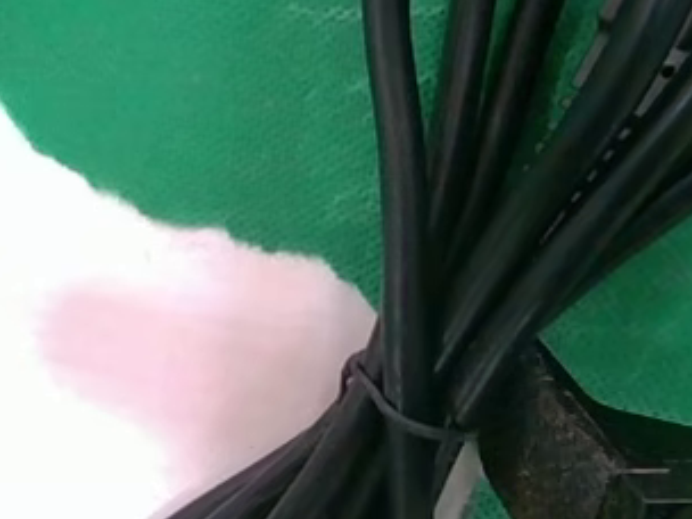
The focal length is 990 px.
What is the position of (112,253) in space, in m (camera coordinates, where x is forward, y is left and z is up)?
(0.166, 0.040, 0.001)

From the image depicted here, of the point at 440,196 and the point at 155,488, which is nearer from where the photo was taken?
the point at 440,196

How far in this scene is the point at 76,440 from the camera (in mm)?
174

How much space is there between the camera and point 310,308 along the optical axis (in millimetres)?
168

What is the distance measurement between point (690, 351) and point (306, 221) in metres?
0.06

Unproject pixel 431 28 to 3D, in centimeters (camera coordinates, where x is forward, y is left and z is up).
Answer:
(15.5, -1.1, 3.4)

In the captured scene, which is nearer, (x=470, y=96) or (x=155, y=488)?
(x=470, y=96)

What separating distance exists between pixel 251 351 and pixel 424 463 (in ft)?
0.14

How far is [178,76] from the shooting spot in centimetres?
15.9

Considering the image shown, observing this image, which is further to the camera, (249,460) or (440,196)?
(249,460)

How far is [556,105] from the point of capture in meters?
0.16

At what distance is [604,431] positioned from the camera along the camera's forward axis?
5.29 inches

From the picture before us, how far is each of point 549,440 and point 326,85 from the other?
2.44 inches

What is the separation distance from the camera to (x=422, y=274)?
0.452 ft

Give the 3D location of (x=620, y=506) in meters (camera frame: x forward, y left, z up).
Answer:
(0.125, -0.031, -0.029)

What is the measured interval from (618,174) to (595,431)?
32mm

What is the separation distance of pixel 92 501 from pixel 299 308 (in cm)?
5.4

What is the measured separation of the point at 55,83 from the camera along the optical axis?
160 millimetres

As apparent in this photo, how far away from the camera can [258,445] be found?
17.4 centimetres

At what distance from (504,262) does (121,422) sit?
7.7 cm

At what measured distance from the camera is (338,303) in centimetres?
16.7
